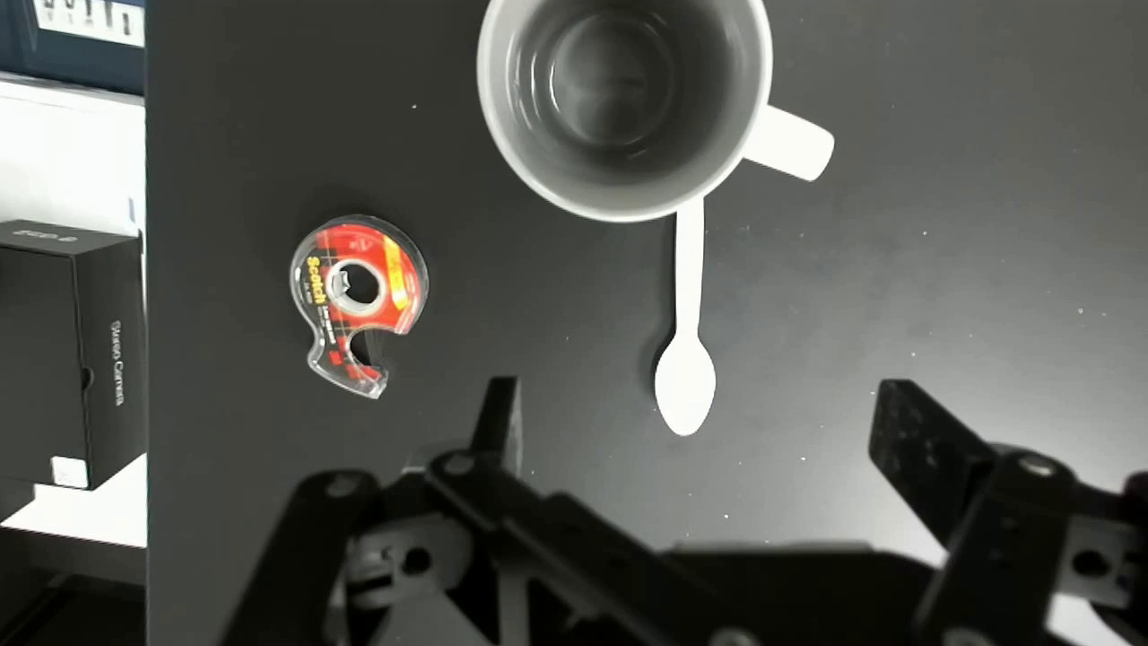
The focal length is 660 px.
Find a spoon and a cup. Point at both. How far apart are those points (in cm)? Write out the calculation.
Spoon: pixel (683, 373), depth ≈ 35.2 cm
Cup: pixel (628, 110), depth ≈ 30.4 cm
Offset across the image ≈ 12.9 cm
Depth offset = 35.2 - 30.4 = 4.8 cm
Total distance = √(offset across the image² + depth offset²) = √(12.9² + 4.8²) = 13.8 cm
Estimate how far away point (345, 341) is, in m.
0.34
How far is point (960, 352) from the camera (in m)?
0.35
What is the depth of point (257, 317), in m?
0.35
